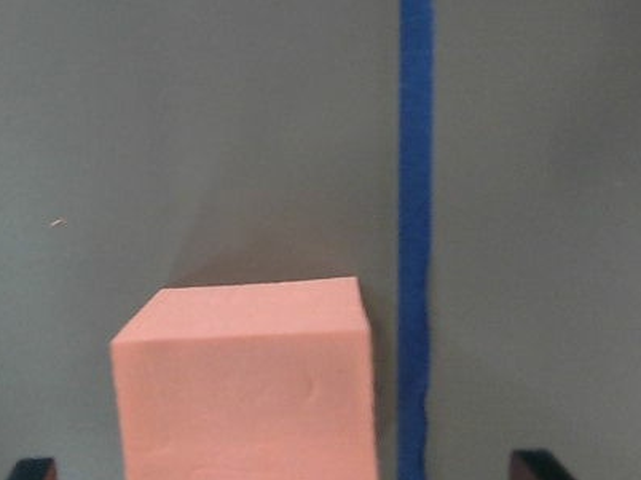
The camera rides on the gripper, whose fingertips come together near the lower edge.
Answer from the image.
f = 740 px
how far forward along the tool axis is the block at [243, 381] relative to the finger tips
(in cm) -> 1.2
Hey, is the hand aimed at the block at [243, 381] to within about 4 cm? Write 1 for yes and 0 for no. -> 1
